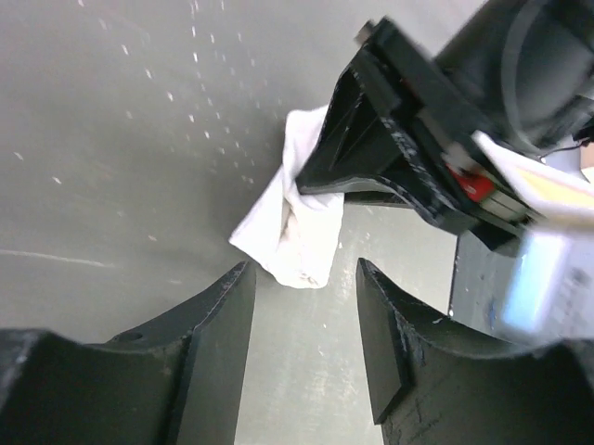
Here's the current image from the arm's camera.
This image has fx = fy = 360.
In this photo, of the point at (178, 223) and the point at (248, 59), the more distant one is the point at (248, 59).
Looking through the camera, the point at (43, 29) is about sixteen centimetres away.
The point at (35, 205) lies at roughly fifteen centimetres from the camera.
The distance from the camera to the point at (574, 379) is three centimetres.
The scene depth at the point at (311, 222) is twenty-one centimetres.
The scene depth at the point at (157, 236) is eighteen centimetres.
